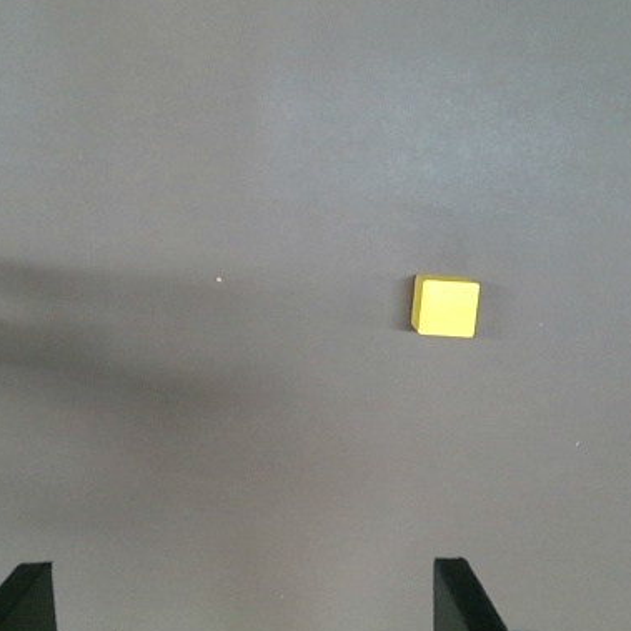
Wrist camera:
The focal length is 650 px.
In this image, the yellow block sits on the gripper's right.
The z-distance from the camera to the yellow block is 57.2cm.
